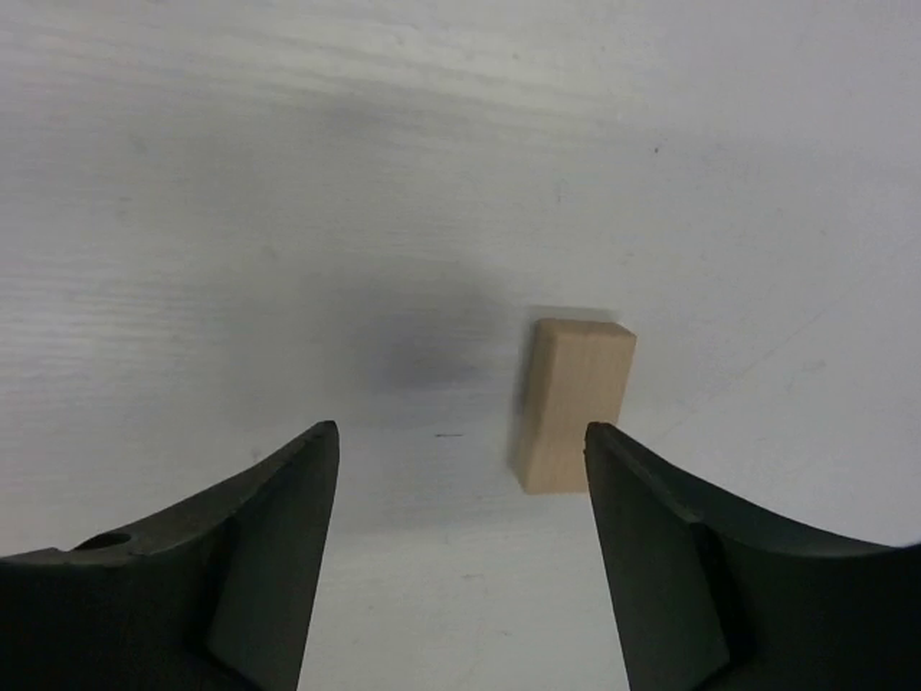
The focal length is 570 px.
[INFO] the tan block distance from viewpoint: 7 inches
